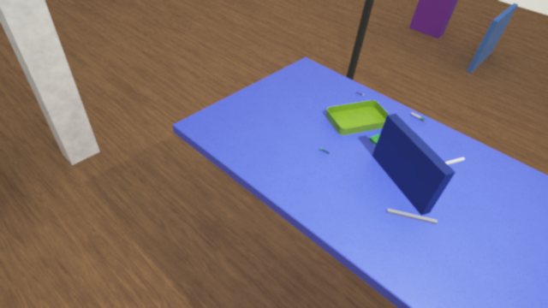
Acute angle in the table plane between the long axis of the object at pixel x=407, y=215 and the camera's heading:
80°
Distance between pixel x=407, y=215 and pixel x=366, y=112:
39 centimeters
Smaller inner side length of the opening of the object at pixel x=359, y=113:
10 centimeters
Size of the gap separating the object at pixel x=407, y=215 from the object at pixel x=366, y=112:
26 centimeters
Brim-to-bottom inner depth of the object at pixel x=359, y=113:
2 centimeters
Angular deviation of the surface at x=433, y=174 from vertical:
0°
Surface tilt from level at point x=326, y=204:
0°
